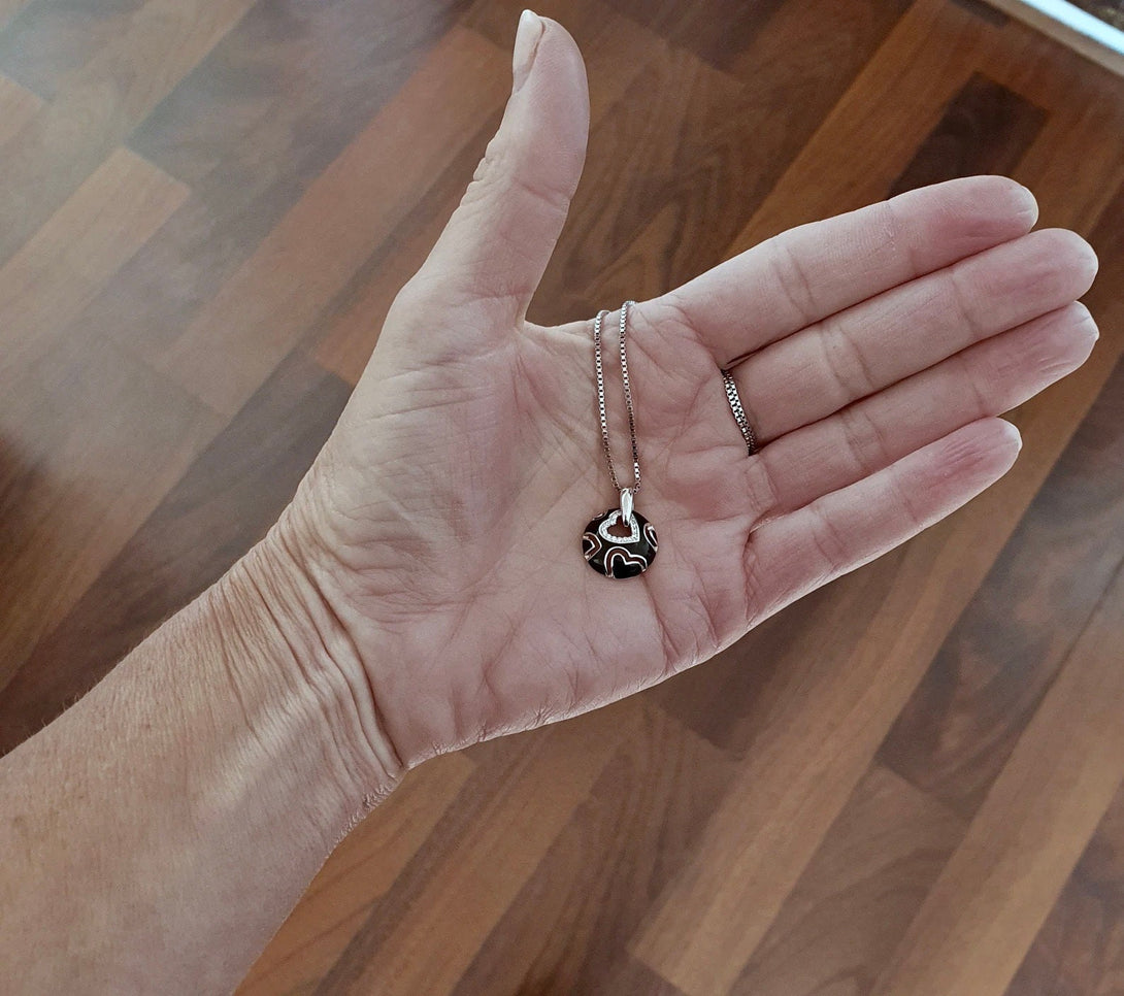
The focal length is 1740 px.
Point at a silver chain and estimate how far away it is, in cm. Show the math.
Position in the image: (627, 396)
Endpoints: (609, 312), (625, 490)
Span in pixels = sqrt((625 - 609)^2 + (490 - 312)^2) = 179 px
Actual span ≈ 4.0 cm
Distance = focal length * actual span / span in pixels = 1740 * 4.0 / 179 = 38.9 cm
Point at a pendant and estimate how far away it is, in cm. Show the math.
Position in the image: (620, 546)
Endpoints: (582, 543), (658, 545)
Span in pixels = sqrt((658 - 582)^2 + (545 - 543)^2) = 76 px
Actual span ≈ 1.6 cm
Distance = focal length * actual span / span in pixels = 1740 * 1.6 / 76 = 36.6 cm
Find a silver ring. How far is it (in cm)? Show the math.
Position in the image: (739, 412)
Endpoints: (724, 370), (753, 453)
Span in pixels = sqrt((753 - 724)^2 + (453 - 370)^2) = 88 px
Actual span ≈ 2.0 cm
Distance = focal length * actual span / span in pixels = 1740 * 2.0 / 88 = 39.5 cm
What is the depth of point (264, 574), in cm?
38.5
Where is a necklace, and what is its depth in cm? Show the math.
Position in the image: (622, 518)
Endpoints: (608, 312), (622, 575)
Span in pixels = sqrt((622 - 608)^2 + (575 - 312)^2) = 263 px
Actual span ≈ 5.7 cm
Distance = focal length * actual span / span in pixels = 1740 * 5.7 / 263 = 37.7 cm
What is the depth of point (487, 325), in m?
0.364
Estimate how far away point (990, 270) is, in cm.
37.3
